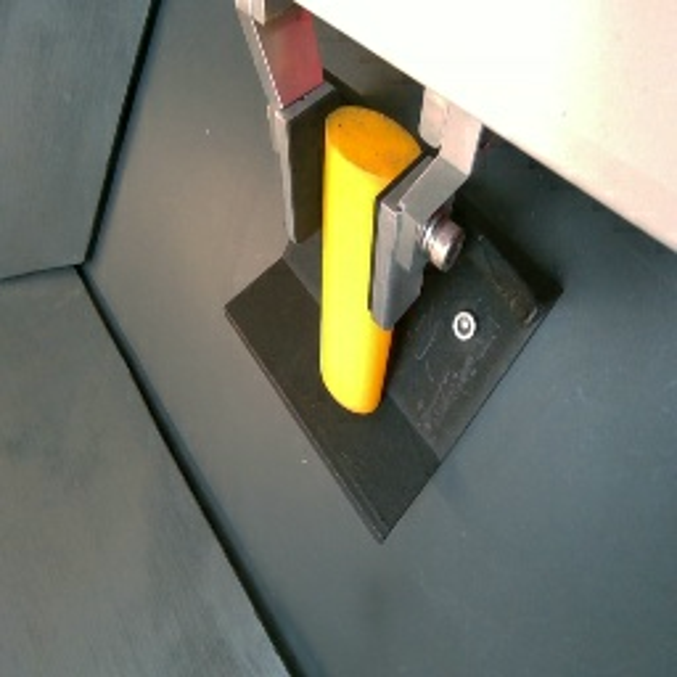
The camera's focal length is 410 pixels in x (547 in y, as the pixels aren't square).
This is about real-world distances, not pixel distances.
[request] What is the direct line distance between the point at [204, 292] and the point at [453, 64]?
[reply] 0.239 m
[request] what is distance of the point at [204, 292] to the camera
[reply] 0.283 m
[request] how far is the point at [257, 149] from the point at [612, 342] in real life
[reply] 0.197 m
[request] From the camera, how far is the point at [257, 149]?
[reply] 0.247 m
[request] Relative to the camera, is the point at [96, 130] farther off than the point at [445, 316]? Reply YES or NO.
[reply] YES
[request] Say which is nearer to the lens: the point at [109, 43] or the point at [453, 64].
[reply] the point at [453, 64]
